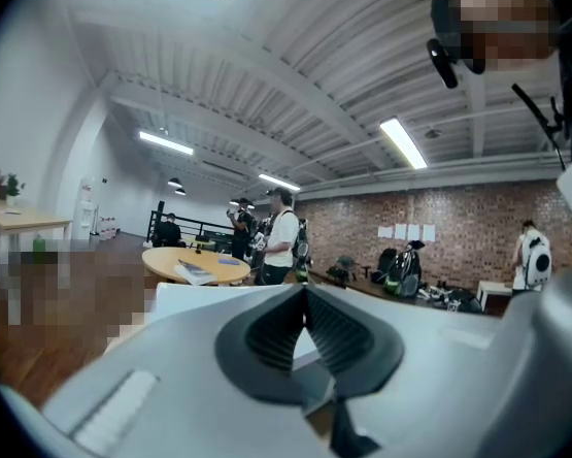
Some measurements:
Operator: The spot at column 169, row 119 — depth? In feet, please. Round it. Tell me briefly.
Robot: Somewhere near 7 feet.
Operator: The spot at column 334, row 104 — depth? In feet, please. Round it. Tell me briefly.
Robot: Somewhere near 5 feet.
Operator: The spot at column 391, row 293 — depth? In feet, please. Round it. Tell me briefly.
Robot: Somewhere near 4 feet.
Operator: The spot at column 371, row 136 — depth? In feet, please. Round it. Tell me briefly.
Robot: Somewhere near 6 feet.
Operator: The spot at column 313, row 121 — depth? In feet, please. Round it. Tell me briefly.
Robot: Somewhere near 6 feet.
